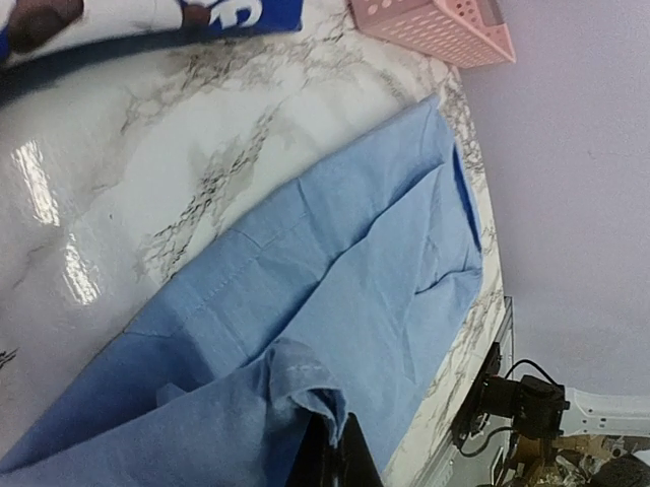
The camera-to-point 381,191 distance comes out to 27 cm.
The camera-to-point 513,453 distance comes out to 79 cm.
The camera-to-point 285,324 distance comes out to 20 cm.
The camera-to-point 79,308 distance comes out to 12 cm.
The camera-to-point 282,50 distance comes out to 20 cm.
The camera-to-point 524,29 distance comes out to 38 cm.
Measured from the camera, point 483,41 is 29 cm away.
